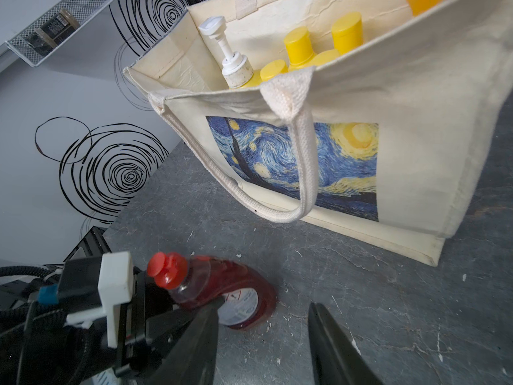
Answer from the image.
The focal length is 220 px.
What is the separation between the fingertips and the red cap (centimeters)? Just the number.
13.2

